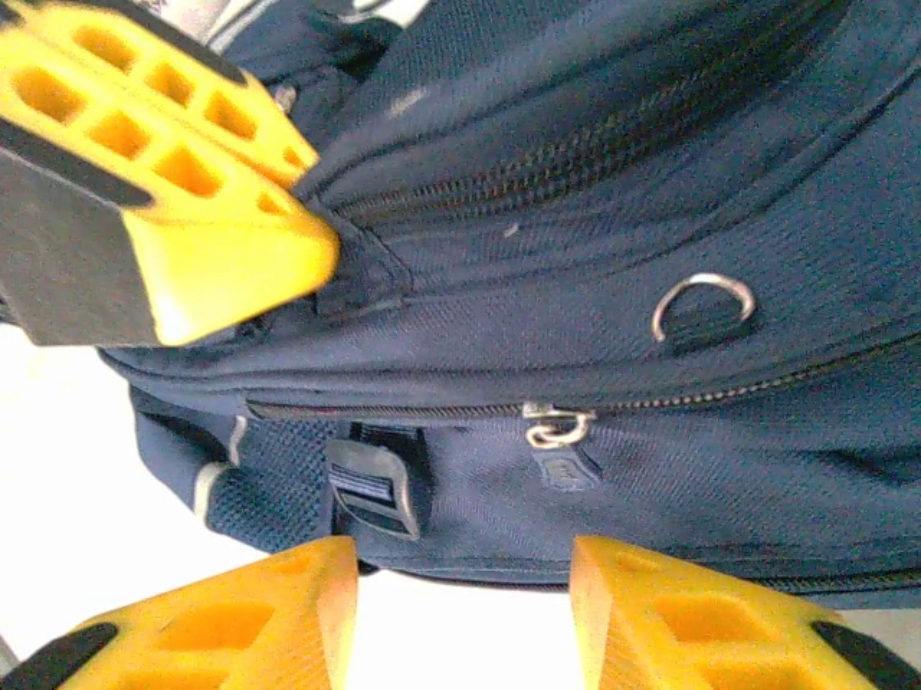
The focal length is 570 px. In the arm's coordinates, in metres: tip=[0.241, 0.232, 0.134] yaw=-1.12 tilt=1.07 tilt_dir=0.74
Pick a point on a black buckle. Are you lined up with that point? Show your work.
Black buckle: pixel (377, 488)
Spot straight below the gripper: (633, 627)
Offset right in the picture ≈ -0.053 m
Offset up in the picture ≈ 0.035 m
Picture right, in the arm's axes = (cos(yaw), sin(yaw)) = (cos(-1.12), sin(-1.12)) = (0.436, -0.900)
Picture up, in the arm's axes = (-sin(yaw), cos(yaw)) = (0.900, 0.436)
Move = offset right × picture right + offset up × picture up = -0.053 × (0.436, -0.900) + 0.035 × (0.900, 0.436) = (0.008, 0.063) m
Target = tip + move = (0.241, 0.232) + (0.008, 0.063) = (0.249, 0.295) m
Length of the move = √(0.008² + 0.063²) = 0.064 m
Lined up (within 0.02 m)? 0.064 ≥ 0.02, so no
